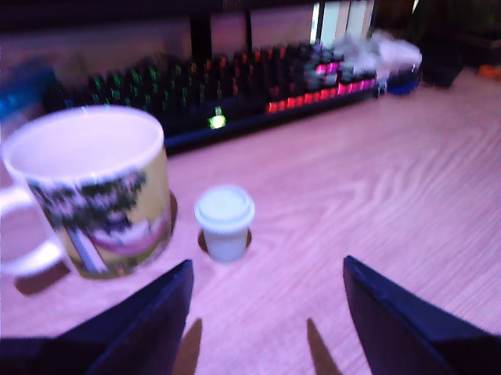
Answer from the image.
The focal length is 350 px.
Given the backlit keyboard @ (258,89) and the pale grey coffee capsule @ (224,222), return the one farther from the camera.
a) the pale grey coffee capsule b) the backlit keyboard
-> b
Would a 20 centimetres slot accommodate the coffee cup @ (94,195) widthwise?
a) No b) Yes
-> b
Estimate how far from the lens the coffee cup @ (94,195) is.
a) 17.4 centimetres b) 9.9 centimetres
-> a
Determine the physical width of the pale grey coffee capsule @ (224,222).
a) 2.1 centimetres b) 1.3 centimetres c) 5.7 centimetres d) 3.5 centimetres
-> d
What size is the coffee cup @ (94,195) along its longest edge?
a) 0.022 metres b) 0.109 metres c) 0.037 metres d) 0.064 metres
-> b
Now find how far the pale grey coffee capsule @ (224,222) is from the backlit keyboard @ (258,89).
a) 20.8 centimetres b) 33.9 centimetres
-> a
